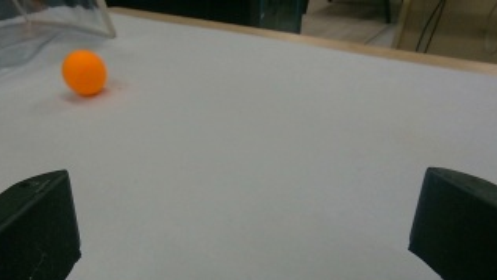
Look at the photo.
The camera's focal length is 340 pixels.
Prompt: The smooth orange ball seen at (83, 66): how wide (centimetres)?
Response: 3.7 centimetres

